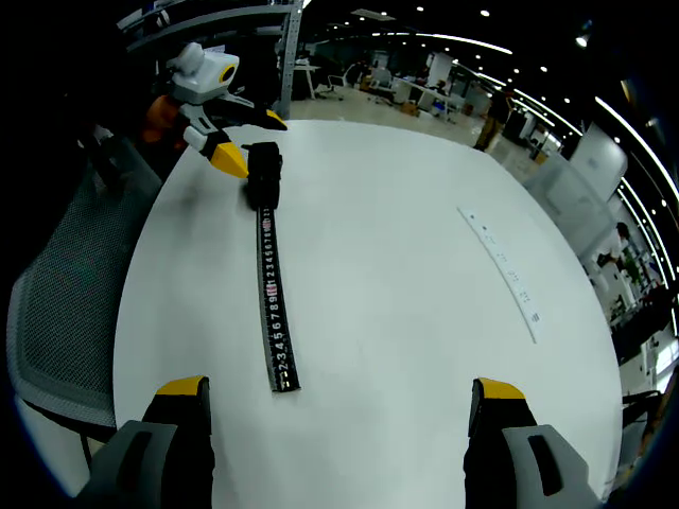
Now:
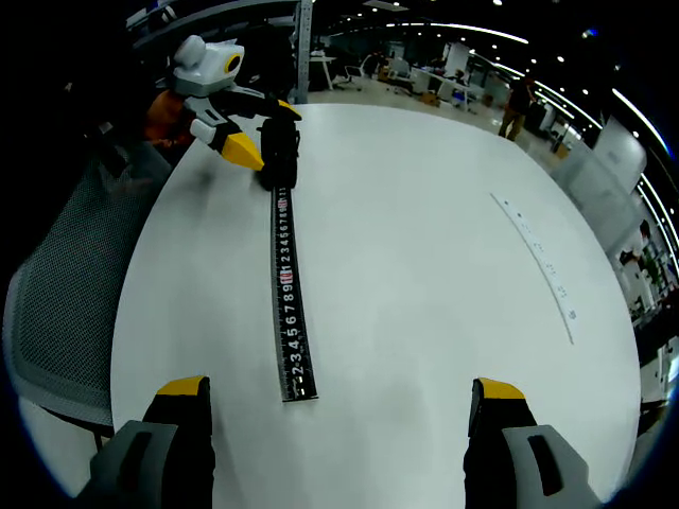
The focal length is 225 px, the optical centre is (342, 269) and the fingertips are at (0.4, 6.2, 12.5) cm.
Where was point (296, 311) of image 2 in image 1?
[281, 318]
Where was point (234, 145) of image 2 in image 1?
[223, 154]
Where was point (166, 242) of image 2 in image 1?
[160, 253]
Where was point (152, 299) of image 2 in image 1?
[148, 307]
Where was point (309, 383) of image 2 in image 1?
[293, 377]
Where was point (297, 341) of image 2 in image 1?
[282, 343]
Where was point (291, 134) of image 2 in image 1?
[275, 158]
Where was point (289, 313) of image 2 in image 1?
[274, 320]
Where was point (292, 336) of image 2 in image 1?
[278, 339]
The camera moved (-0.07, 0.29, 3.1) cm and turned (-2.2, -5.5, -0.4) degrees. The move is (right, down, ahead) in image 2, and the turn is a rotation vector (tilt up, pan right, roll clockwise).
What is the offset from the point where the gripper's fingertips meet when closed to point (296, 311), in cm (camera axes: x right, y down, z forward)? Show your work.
Match in image 1: (281, 318)
Lens distortion: small
With the camera's turn undone = (281, 318) rotated by (2.2, 5.5, 0.4) degrees = (304, 308)
Shift in x = 304 - 296 = 8 px, too small to triangulate
Estimated depth: about 17.5 cm
Right of the camera = (x - centre x) * depth / focal length = (296 - 342) * 17.5 / 225 = -3.6 cm
Down from the camera = (y - centre y) * depth / focal length = (311 - 269) * 17.5 / 225 = 3.3 cm
Offset = (right, down, depth) - fingertips = (-3.6, 3.3, 17.5) - (0.4, 6.2, 12.5) = (-4.0, -2.9, 5.0) cm
Between the fingers? no
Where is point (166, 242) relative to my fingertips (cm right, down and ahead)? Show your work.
Match in image 1: (160, 253)
Lens distortion: too large to triangulate
Estimated depth: about 20.8 cm
Right of the camera: about -21.1 cm
Down from the camera: about -3.3 cm
Offset = (right, down, depth) - fingertips = (-21.1, -3.3, 20.8) - (0.4, 6.2, 12.5) = (-21.5, -9.5, 8.3) cm
Between the fingers? no
